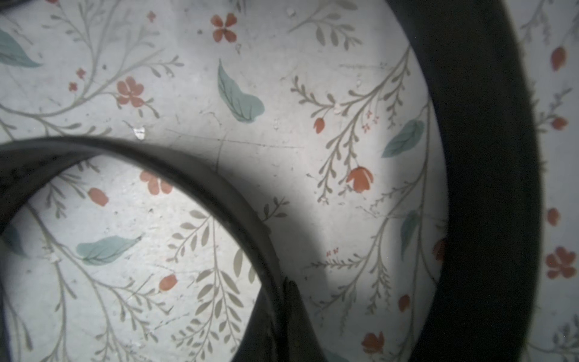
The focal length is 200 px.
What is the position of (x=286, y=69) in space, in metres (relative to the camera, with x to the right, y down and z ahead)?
(0.003, -0.046, 0.094)

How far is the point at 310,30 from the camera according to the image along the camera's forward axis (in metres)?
0.09

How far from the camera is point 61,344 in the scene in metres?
0.10

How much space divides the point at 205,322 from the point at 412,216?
0.11 meters

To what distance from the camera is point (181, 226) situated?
97 mm

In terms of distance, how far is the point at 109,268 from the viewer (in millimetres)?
98

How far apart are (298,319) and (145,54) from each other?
120mm

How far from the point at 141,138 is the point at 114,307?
0.08 m

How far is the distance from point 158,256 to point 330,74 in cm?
11.5

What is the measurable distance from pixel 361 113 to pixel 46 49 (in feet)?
0.48

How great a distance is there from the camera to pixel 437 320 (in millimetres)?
102

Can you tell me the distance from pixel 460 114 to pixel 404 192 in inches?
1.64

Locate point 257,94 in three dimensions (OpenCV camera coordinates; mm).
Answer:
(-10, -36, 94)

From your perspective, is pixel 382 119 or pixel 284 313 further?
pixel 382 119

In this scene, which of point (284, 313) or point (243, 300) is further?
point (243, 300)

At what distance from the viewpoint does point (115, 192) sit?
9.5 centimetres

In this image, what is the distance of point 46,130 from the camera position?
0.09 metres

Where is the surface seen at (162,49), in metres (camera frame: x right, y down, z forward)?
(-0.054, -0.054, 0.092)

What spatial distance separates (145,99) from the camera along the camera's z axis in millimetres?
93

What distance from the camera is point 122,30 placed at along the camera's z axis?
91 millimetres
